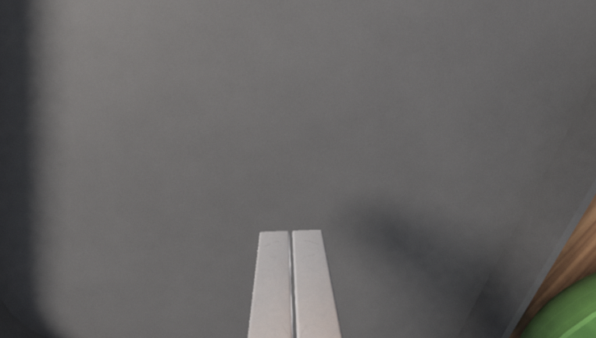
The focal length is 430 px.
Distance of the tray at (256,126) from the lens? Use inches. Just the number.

6.8

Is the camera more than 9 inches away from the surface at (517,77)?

No

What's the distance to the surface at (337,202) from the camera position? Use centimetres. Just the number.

19.3

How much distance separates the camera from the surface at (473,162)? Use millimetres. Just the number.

191

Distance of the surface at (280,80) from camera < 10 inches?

Yes

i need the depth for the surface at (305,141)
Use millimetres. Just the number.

179

